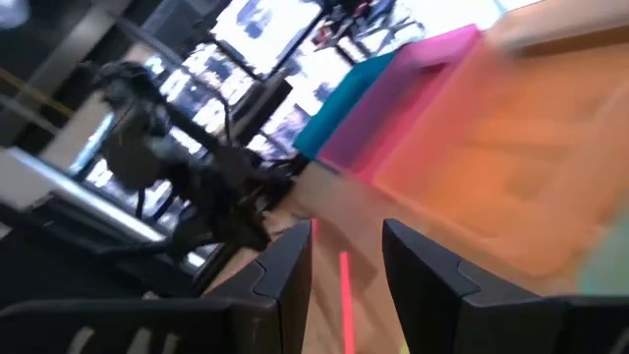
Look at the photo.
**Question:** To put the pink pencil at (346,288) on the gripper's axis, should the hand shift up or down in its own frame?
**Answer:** down

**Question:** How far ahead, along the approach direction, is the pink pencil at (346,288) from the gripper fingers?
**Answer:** 0.215 metres

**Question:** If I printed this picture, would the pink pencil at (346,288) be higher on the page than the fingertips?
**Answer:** no

